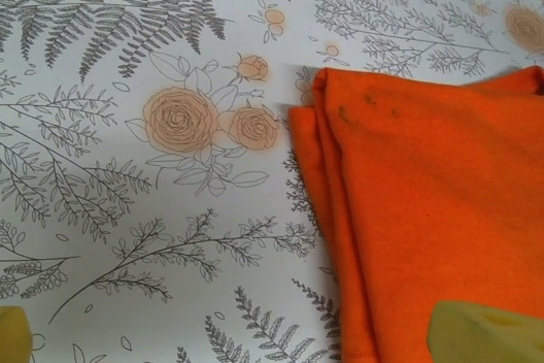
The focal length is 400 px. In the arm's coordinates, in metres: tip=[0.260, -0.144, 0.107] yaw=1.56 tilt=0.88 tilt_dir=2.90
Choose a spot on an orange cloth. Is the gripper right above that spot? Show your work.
Orange cloth: at (425, 174)
Going straight down, the gripper lands at: (174, 332)
Offset right in the picture ≈ 0.130 m
Offset up in the picture ≈ 0.076 m
Picture right, in the arm's axes = (cos(yaw), sin(yaw)) = (cos(1.56), sin(1.56)) = (0.011, 1.000)
Picture up, in the arm's axes = (-sin(yaw), cos(yaw)) = (-1.000, 0.011)
Move = offset right · picture right + offset up · picture up = 0.130 · (0.011, 1.000) + 0.076 · (-1.000, 0.011) = (-0.075, 0.131) m
Goal = tip + move = (0.260, -0.144) + (-0.075, 0.131) = (0.185, -0.013) m
Length of the move = √((-0.075)² + 0.131²) = 0.151 m
Lined up (within 0.02 m)? 0.151 ≥ 0.02, so no
